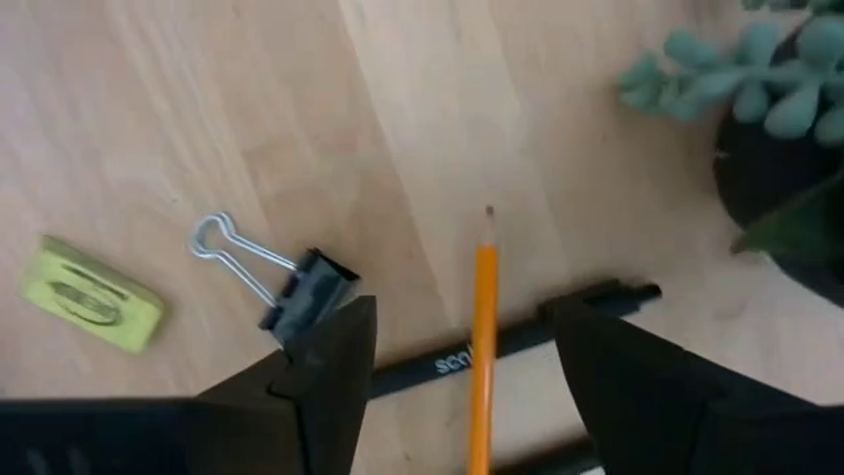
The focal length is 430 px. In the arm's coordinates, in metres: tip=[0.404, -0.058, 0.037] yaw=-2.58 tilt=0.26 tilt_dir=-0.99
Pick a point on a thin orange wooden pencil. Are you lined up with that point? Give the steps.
Thin orange wooden pencil: at (483, 346)
Going straight down, the gripper lands at: (454, 279)
Gap right in the image ≈ 0.010 m
Gap up in the image ≈ -0.020 m
Image right, in the arm's axes = (cos(yaw), sin(yaw)) = (cos(-2.58), sin(-2.58)) = (-0.846, -0.533)
Image up, in the arm's axes = (-sin(yaw), cos(yaw)) = (0.533, -0.846)
Move = gap right · image right + gap up · image up = 0.010 · (-0.846, -0.533) + (-0.020) · (0.533, -0.846) = (-0.019, 0.012) m
Goal = tip + move = (0.404, -0.058) + (-0.019, 0.012) = (0.385, -0.046) m
Distance to move = √((-0.019)² + 0.012²) = 0.022 m
Lined up (within 0.02 m)? 0.022 ≥ 0.02, so no
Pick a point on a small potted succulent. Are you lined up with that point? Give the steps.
Small potted succulent: at (791, 119)
Going straight down, the gripper lands at: (454, 279)
Gap right in the image ≈ 0.071 m
Gap up in the image ≈ 0.047 m
Image right, in the arm's axes = (cos(yaw), sin(yaw)) = (cos(-2.58), sin(-2.58)) = (-0.846, -0.533)
Image up, in the arm's axes = (-sin(yaw), cos(yaw)) = (0.533, -0.846)
Move = gap right · image right + gap up · image up = 0.071 · (-0.846, -0.533) + 0.047 · (0.533, -0.846) = (-0.035, -0.078) m
Goal = tip + move = (0.404, -0.058) + (-0.035, -0.078) = (0.369, -0.136) m
Distance to move = √((-0.035)² + (-0.078)²) = 0.085 m
Lined up (within 0.02 m)? 0.085 ≥ 0.02, so no
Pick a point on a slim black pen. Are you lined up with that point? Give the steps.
Slim black pen: at (528, 335)
Going straight down, the gripper lands at: (454, 279)
Gap right in the image ≈ 0.026 m
Gap up in the image ≈ -0.019 m
Image right, in the arm's axes = (cos(yaw), sin(yaw)) = (cos(-2.58), sin(-2.58)) = (-0.846, -0.533)
Image up, in the arm's axes = (-sin(yaw), cos(yaw)) = (0.533, -0.846)
Move = gap right · image right + gap up · image up = 0.026 · (-0.846, -0.533) + (-0.019) · (0.533, -0.846) = (-0.032, 0.002) m
Goal = tip + move = (0.404, -0.058) + (-0.032, 0.002) = (0.372, -0.056) m
Distance to move = √((-0.032)² + 0.002²) = 0.032 m
Lined up (within 0.02 m)? 0.032 ≥ 0.02, so no
